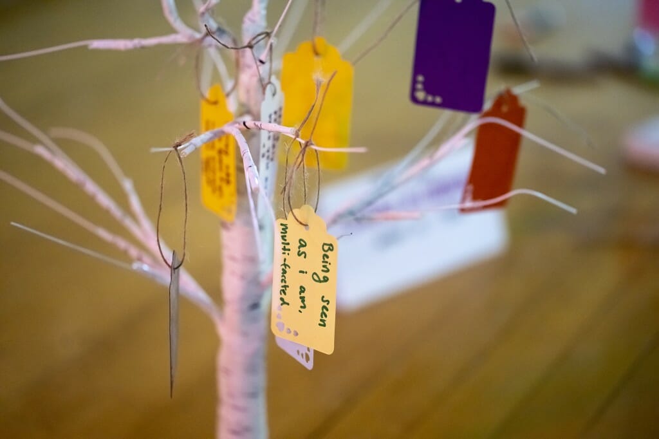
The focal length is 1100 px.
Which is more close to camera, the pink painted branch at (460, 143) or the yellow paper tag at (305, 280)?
the yellow paper tag
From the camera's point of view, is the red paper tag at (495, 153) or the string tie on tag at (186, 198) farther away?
the red paper tag
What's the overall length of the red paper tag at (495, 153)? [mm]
roughly 82 millimetres
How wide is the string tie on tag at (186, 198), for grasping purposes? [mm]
roughly 15 millimetres
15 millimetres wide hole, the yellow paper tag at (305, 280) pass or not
no
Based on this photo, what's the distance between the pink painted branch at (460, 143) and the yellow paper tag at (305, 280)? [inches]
roughly 6.6 inches
